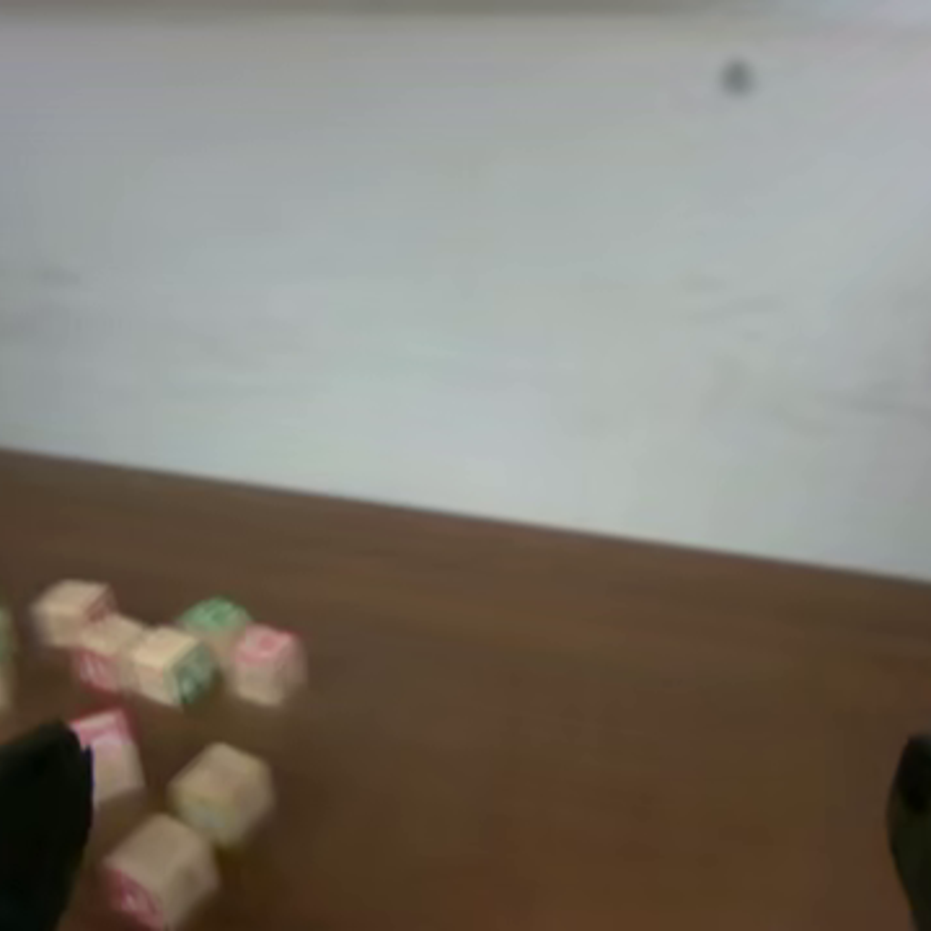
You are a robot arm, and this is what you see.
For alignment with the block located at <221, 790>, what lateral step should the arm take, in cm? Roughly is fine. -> left: 13
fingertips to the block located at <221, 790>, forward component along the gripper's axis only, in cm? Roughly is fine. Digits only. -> 22
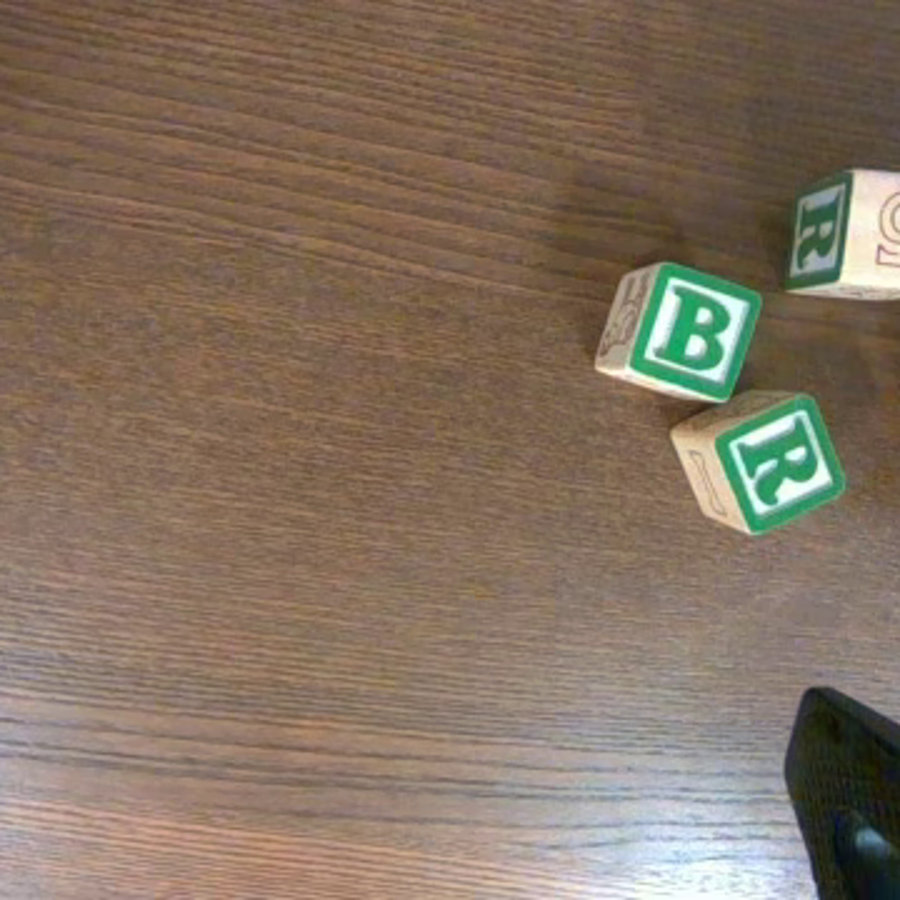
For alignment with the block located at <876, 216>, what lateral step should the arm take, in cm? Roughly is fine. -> right: 13
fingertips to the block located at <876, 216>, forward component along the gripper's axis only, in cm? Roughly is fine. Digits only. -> 15
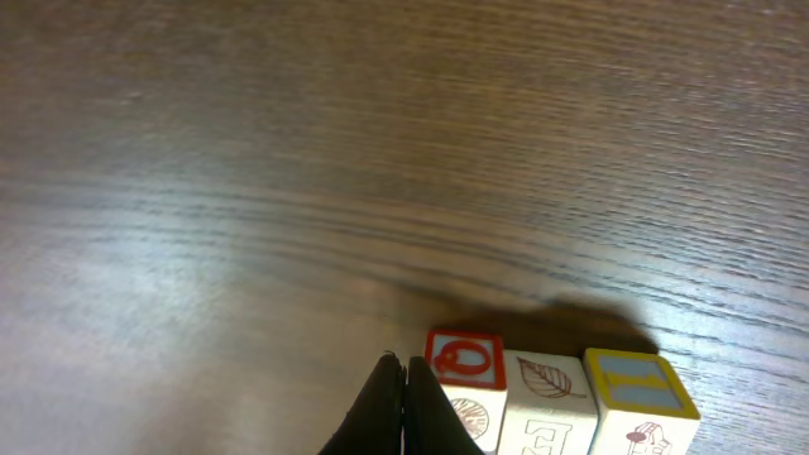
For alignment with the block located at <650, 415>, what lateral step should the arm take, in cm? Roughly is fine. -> right: 8
